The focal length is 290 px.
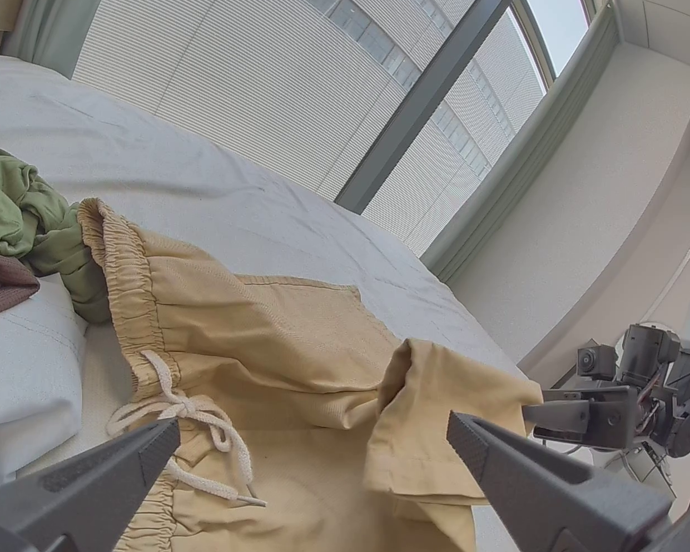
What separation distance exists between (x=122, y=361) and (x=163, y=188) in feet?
1.085

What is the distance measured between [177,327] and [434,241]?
188.5 cm

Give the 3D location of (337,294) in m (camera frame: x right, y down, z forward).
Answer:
(-0.013, 0.033, 0.498)

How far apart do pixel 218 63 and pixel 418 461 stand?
4.188ft

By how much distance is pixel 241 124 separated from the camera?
3.498 feet

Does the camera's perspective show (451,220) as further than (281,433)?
Yes

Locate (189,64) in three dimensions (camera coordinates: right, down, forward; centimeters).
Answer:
(-55.2, -79.5, 81.9)

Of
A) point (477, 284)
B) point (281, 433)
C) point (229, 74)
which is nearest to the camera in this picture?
point (281, 433)

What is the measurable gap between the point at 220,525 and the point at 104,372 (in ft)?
0.424

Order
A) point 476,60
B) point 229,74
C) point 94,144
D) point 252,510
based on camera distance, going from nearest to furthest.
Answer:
point 252,510 → point 94,144 → point 229,74 → point 476,60

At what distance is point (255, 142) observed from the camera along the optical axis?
3.756 ft

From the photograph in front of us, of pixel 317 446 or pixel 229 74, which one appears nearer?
pixel 317 446

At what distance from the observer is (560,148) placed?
179.0 cm

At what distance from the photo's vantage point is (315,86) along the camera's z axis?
3.692 ft

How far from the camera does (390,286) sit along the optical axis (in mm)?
756

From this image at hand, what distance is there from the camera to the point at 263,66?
0.967 meters

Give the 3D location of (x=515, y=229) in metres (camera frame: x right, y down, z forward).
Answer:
(1.228, -0.331, 1.929)

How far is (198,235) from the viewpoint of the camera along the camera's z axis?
1.200 ft

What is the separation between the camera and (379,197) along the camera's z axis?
61.47 inches

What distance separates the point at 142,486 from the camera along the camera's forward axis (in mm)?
55

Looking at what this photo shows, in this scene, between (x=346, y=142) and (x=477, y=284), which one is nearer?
(x=346, y=142)

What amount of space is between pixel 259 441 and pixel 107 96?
100.1cm

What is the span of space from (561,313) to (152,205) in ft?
6.983
